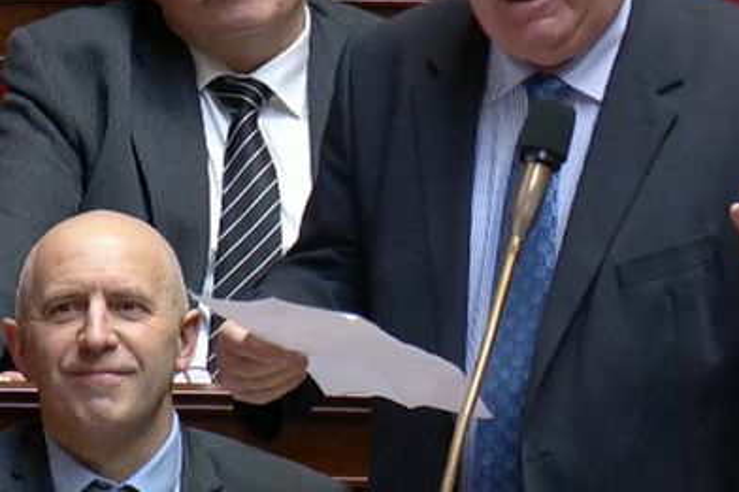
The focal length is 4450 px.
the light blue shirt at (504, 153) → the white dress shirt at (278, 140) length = 2.6 feet
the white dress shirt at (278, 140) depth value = 15.0 feet
